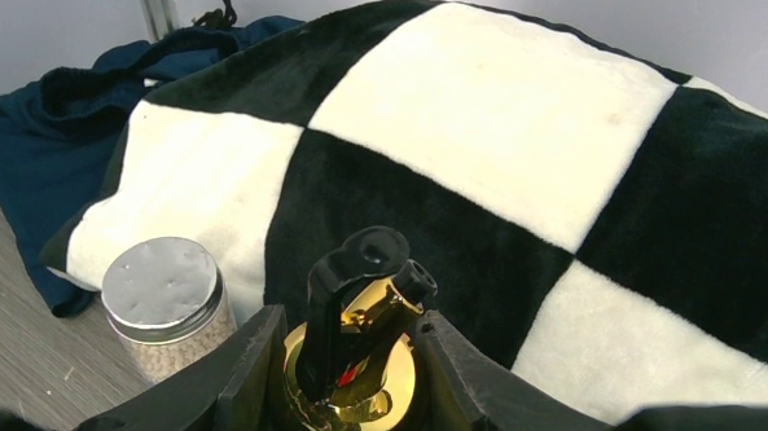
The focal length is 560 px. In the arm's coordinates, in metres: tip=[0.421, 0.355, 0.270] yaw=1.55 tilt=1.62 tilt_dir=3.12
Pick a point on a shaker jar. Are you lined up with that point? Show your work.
Shaker jar: at (165, 295)
Going straight down, the gripper lands at: (345, 407)
Gap right in the image ~ -0.087 m
Gap up in the image ~ 0.080 m
Image right, in the arm's axes = (cos(yaw), sin(yaw)) = (cos(1.55), sin(1.55)) = (0.021, 1.000)
Image up, in the arm's axes = (-sin(yaw), cos(yaw)) = (-1.000, 0.021)
Move = gap right * image right + gap up * image up = -0.087 * (0.021, 1.000) + 0.080 * (-1.000, 0.021) = (-0.082, -0.085) m
Target = tip + move = (0.421, 0.355) + (-0.082, -0.085) = (0.339, 0.270) m
Length of the move = sqrt((-0.082)**2 + (-0.085)**2) = 0.118 m
Lined up (within 0.02 m)? 0.118 >= 0.02, so no
